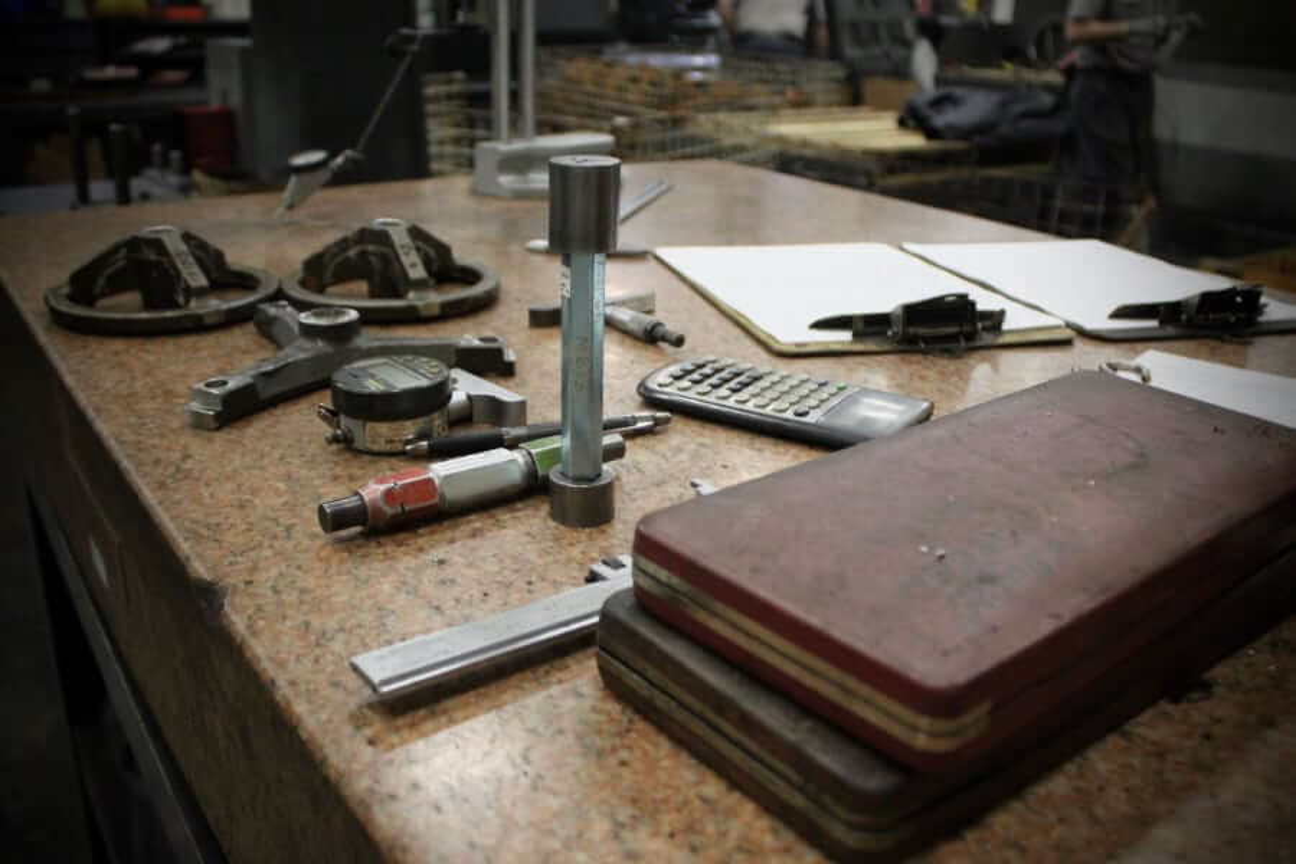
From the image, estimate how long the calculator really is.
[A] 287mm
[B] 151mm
B
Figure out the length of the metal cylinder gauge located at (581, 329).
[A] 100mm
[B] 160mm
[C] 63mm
B
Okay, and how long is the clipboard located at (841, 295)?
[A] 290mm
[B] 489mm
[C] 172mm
A
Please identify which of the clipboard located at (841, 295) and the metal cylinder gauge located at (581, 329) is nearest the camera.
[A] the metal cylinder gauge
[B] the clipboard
A
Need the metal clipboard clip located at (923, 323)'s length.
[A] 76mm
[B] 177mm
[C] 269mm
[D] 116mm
D
